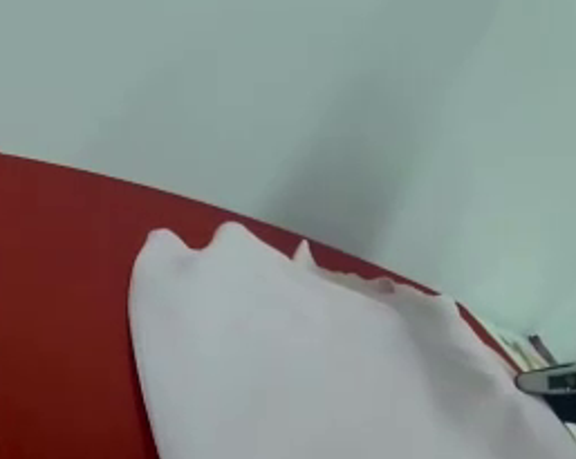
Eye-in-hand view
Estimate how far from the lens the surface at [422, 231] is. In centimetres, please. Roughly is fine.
Approximately 68 centimetres.
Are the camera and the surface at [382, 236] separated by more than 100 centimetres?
no
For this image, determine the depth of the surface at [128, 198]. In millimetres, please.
Approximately 328 millimetres.
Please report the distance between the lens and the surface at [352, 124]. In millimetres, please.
That's 515 millimetres.
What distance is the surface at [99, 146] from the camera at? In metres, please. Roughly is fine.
Roughly 0.37 metres from the viewpoint.
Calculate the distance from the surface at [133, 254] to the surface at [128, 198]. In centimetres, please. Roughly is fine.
Close to 12 centimetres.
